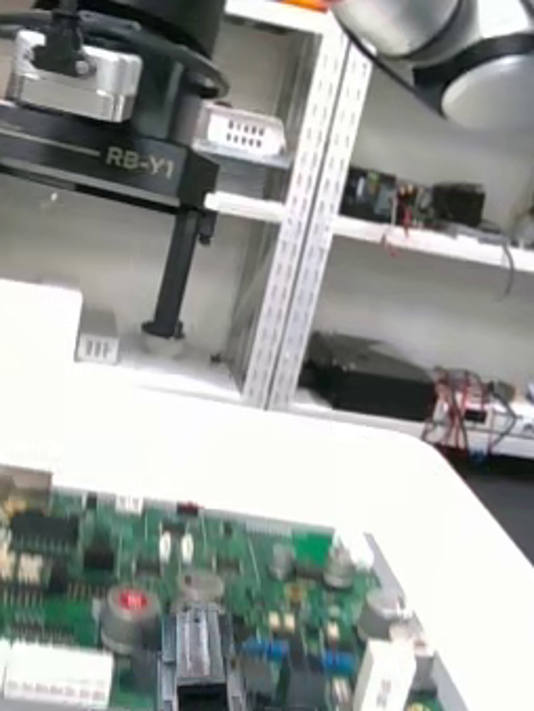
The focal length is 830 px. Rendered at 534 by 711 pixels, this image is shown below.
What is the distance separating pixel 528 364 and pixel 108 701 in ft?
9.981

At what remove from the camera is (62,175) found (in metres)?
0.351

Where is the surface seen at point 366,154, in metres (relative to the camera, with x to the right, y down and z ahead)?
(0.345, -0.701, 2.920)

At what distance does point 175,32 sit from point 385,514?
54.5 centimetres

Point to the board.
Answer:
[179,585]

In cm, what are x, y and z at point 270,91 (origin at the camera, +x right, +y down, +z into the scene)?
(0.8, -87.5, 275.6)

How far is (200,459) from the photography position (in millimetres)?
815

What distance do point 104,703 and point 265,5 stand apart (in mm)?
2345

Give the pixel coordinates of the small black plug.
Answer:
(196, 695)

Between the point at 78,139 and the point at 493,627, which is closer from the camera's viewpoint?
the point at 78,139

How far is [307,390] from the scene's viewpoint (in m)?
2.762

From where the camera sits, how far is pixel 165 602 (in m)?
0.315

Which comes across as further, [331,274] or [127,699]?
[331,274]

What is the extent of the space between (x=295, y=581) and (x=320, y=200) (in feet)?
7.168

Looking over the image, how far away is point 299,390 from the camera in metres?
2.758

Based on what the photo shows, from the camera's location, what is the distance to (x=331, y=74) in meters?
2.385

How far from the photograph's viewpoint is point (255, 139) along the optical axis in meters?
2.447

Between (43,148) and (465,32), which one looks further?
(465,32)

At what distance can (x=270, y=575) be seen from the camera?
14.02 inches
